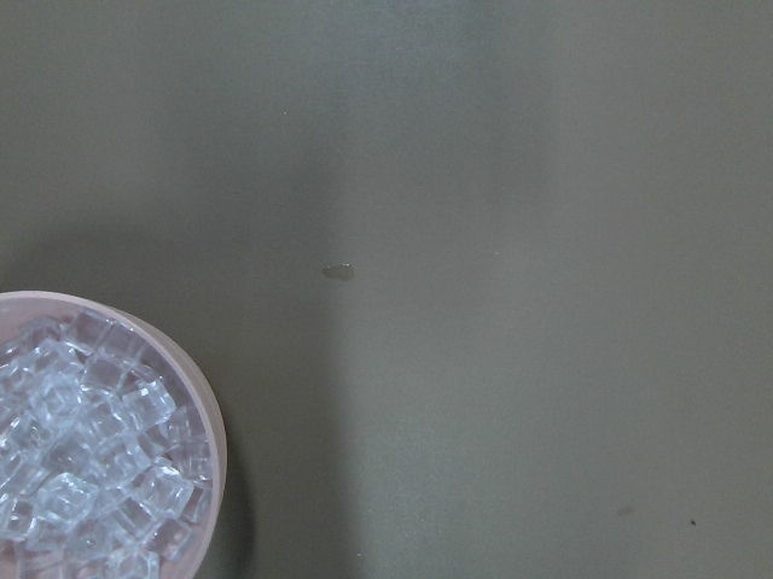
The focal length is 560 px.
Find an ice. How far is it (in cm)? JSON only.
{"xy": [170, 539], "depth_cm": 33.9}
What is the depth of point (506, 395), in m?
0.385
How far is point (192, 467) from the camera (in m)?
0.339
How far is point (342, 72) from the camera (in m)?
0.384
